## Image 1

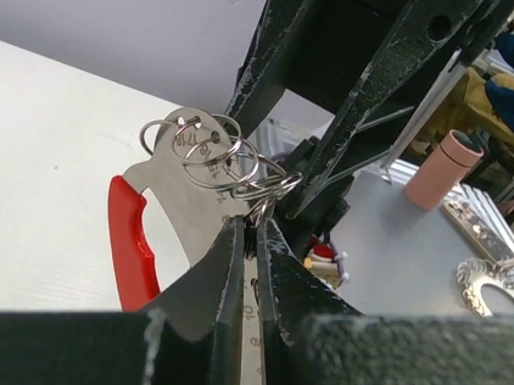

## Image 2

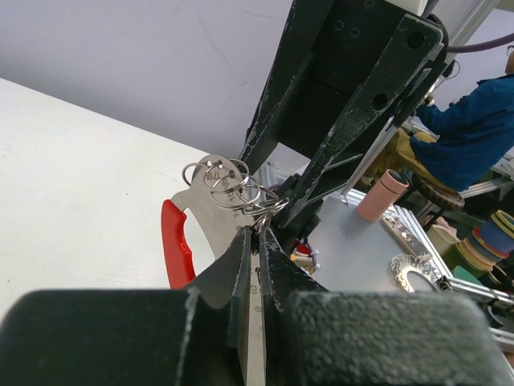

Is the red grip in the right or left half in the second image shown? left
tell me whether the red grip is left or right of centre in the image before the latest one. left
